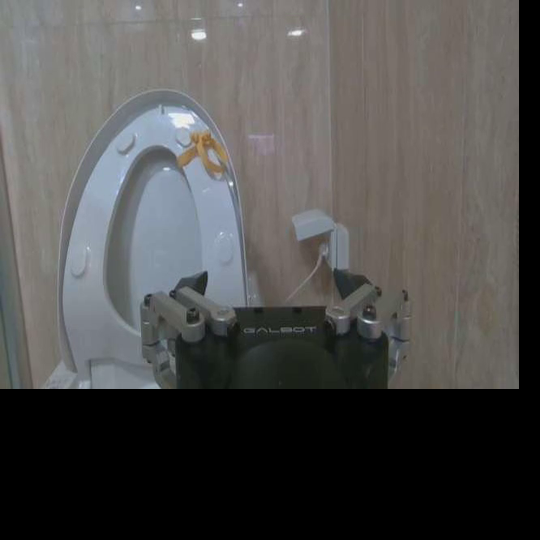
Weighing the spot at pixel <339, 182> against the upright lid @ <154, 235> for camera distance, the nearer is the upright lid @ <154, 235>.
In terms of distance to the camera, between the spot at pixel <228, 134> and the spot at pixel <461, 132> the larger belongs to the spot at pixel <228, 134>.
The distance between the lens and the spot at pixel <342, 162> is 0.780 metres.
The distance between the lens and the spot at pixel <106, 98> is 0.823 metres.
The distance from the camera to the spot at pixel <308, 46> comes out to 0.849 metres.
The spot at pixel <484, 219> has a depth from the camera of 0.318 metres.
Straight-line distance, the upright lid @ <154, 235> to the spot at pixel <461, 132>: 0.562 metres.
